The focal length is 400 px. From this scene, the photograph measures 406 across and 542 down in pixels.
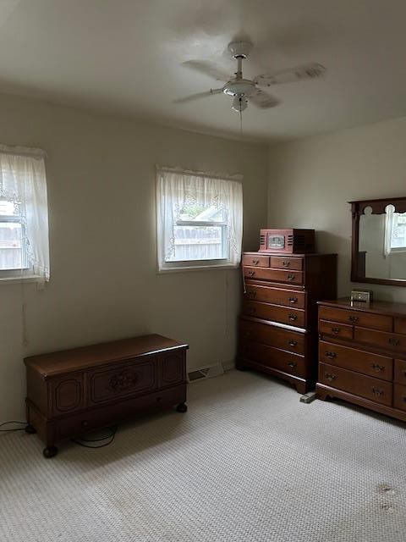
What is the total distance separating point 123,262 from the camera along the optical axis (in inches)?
138

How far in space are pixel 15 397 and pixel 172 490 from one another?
143 cm

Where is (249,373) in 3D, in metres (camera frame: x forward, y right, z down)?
(4.25, 0.50, 1.08)

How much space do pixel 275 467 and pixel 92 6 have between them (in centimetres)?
269

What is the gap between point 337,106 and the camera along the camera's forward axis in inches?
124

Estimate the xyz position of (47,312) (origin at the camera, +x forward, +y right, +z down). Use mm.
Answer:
(3113, -1201, 318)

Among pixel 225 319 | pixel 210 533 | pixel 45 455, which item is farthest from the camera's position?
pixel 225 319

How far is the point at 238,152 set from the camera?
4297mm

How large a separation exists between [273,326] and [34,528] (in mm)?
2587

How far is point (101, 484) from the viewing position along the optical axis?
2369mm

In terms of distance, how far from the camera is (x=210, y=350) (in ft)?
13.8

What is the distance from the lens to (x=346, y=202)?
387cm

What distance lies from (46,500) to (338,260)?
312 cm

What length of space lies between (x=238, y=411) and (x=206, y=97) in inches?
97.9

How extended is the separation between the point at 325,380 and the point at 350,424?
0.47m

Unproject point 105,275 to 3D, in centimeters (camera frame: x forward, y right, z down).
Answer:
(341, -83, 4)

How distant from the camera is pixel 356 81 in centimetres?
265

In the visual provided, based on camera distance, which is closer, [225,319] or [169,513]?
[169,513]

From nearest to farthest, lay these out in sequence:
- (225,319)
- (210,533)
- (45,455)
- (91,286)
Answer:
(210,533) → (45,455) → (91,286) → (225,319)

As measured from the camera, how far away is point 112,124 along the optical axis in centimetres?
338

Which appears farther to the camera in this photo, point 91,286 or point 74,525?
point 91,286

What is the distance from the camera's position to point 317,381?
11.9 ft

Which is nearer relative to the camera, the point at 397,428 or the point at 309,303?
the point at 397,428
